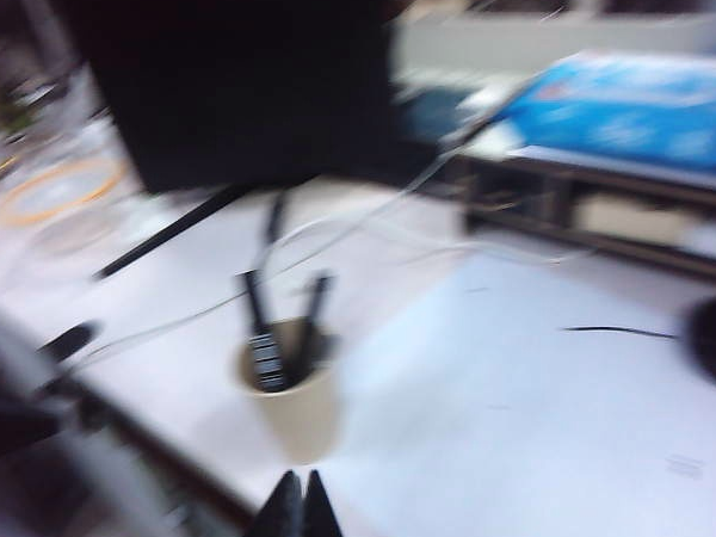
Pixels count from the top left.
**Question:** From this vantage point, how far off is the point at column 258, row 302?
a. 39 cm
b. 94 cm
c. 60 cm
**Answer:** a.

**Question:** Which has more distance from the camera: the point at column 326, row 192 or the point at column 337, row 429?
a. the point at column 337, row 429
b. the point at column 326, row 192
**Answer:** b.

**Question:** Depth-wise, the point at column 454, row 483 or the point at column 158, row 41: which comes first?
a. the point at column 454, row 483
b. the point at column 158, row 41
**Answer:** a.

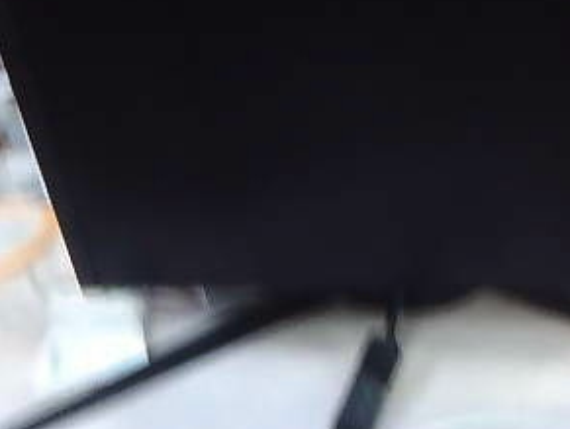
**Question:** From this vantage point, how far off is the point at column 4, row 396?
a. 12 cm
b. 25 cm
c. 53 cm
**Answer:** c.

